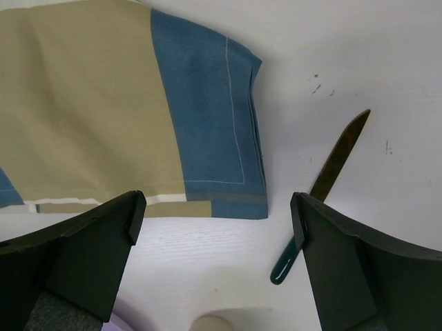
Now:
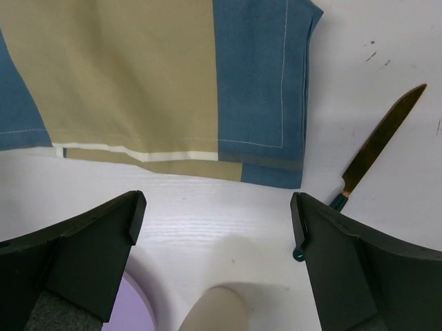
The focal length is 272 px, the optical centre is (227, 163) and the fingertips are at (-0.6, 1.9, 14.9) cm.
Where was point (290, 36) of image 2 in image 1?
[234, 85]
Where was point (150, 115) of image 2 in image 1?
[115, 167]
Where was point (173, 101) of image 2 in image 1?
[135, 151]
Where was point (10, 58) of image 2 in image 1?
out of view
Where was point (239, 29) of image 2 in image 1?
[187, 83]
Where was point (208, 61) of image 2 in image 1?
[163, 112]
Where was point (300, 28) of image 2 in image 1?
[242, 78]
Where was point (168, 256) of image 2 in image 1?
[153, 292]
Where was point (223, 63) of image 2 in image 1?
[176, 113]
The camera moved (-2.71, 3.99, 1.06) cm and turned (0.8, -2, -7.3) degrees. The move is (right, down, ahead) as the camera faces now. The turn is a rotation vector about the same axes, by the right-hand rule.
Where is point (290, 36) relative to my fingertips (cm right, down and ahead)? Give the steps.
Match in image 1: (234, 85)
Lens distortion: small
With the camera's turn undone = (234, 85) rotated by (-0.8, 2, 7.3) degrees = (253, 91)
Disparity in y = 91 - 36 = 55 px
Pixels from centre = 91 - 163 = -72 px
Depth = (focal length * move down - pixels from centre * move ahead) / disparity = (272 * 3.99 - (-72) * 1.06) / 55 = (1085.28 - (-76.32)) / 55 = 1161.6 / 55 = 21.1 cm
Right of the camera ~ 5.0 cm
Down from the camera ~ -10.0 cm
Offset = (right, down, depth) - fingertips = (5.0, -10.0, 21.1) - (-0.6, 1.9, 14.9) = (5.6, -11.9, 6.2) cm
Would the fingertips close on that exact spot? no
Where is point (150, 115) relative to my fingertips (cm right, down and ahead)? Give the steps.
Match in image 1: (115, 167)
Lens distortion: small
With the camera's turn undone = (115, 167) rotated by (-0.8, 2, 7.3) degrees = (126, 157)
Disparity in y = 157 - 115 = 42 px
Pixels from centre = 157 - 163 = -6 px
Depth = (focal length * move down - pixels from centre * move ahead) / disparity = (272 * 3.99 - (-6) * 1.06) / 42 = (1085.28 - (-6.36)) / 42 = 1091.64 / 42 = 26.0 cm
Right of the camera = (x - centre x) * depth / focal length = (150 - 227) * 26.0 / 272 = -7.4 cm
Down from the camera = (y - centre y) * depth / focal length = (115 - 163) * 26.0 / 272 = -4.6 cm
Offset = (right, down, depth) - fingertips = (-7.4, -4.6, 26.0) - (-0.6, 1.9, 14.9) = (-6.8, -6.5, 11.1) cm
Would the fingertips close on that exact spot? no
